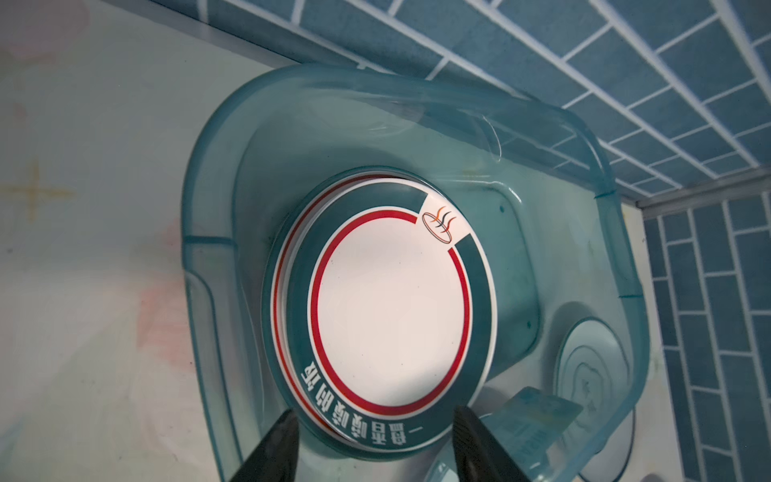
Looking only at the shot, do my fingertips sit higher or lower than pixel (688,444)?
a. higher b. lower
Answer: a
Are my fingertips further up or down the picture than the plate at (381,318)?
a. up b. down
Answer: b
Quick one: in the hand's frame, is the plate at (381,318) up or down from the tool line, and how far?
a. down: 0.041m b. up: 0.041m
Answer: a
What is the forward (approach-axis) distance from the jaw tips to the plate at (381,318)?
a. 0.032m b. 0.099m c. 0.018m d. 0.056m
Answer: b
